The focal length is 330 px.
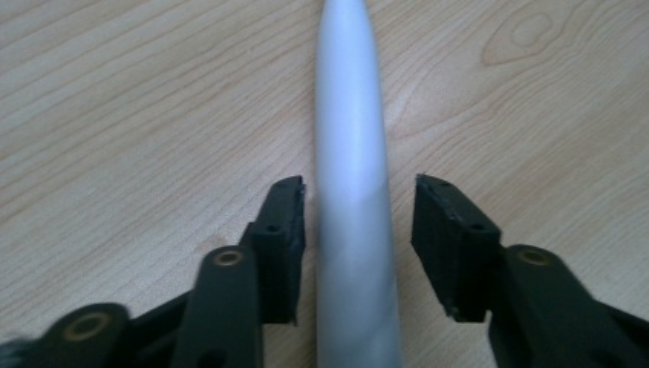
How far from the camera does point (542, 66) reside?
0.147 meters

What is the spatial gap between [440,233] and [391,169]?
54mm

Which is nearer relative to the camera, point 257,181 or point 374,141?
point 374,141

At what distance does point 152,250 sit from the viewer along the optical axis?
11.6 centimetres

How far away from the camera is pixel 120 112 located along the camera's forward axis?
12.8 centimetres

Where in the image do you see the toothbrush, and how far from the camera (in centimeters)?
(352, 190), 9.1 centimeters

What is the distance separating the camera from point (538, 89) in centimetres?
14.4

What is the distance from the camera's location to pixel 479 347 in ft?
0.377

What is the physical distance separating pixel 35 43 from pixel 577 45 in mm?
235

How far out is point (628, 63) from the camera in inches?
5.95

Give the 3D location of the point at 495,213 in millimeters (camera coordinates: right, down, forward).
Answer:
(66, 11, 128)

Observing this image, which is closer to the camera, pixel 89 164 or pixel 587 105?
pixel 89 164

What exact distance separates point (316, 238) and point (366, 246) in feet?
0.072

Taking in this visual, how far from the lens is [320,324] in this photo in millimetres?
91

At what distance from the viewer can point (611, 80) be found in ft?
0.486

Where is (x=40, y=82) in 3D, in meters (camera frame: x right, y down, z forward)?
(-0.112, -0.040, 0.130)

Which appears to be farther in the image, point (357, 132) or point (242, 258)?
point (357, 132)

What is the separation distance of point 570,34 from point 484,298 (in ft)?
0.482
